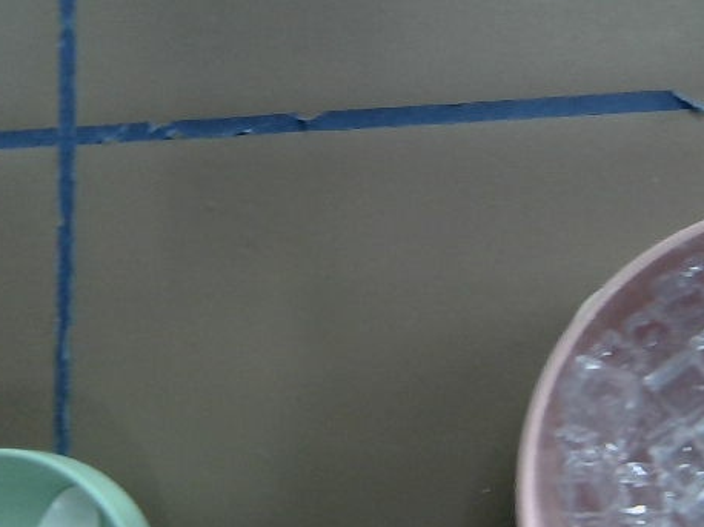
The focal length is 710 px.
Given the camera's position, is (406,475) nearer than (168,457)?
Yes

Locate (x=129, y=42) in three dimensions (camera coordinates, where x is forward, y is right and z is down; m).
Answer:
(0.388, -0.118, -0.118)

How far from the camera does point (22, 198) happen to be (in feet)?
1.29

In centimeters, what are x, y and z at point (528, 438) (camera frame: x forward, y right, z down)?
(23.3, 5.9, 5.8)

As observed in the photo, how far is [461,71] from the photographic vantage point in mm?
350

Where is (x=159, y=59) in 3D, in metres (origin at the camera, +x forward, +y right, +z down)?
(0.384, -0.101, -0.108)

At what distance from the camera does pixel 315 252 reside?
14.08 inches

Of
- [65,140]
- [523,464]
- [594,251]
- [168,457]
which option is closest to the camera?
[523,464]

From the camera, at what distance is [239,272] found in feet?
1.20

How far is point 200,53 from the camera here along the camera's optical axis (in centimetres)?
37.9

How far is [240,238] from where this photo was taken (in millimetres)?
366

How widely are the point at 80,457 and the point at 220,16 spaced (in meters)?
0.24

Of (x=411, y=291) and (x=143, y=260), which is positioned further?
(x=143, y=260)

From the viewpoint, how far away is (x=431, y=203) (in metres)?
0.35

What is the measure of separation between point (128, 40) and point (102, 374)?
0.18 meters

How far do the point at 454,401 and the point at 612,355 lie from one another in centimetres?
9.2

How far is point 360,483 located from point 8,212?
23.6cm

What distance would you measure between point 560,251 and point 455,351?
69 millimetres

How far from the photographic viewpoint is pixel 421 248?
34.7cm

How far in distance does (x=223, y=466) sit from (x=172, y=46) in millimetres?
219

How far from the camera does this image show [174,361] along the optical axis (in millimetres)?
368

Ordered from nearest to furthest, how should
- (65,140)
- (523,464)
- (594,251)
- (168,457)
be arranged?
(523,464) < (594,251) < (168,457) < (65,140)
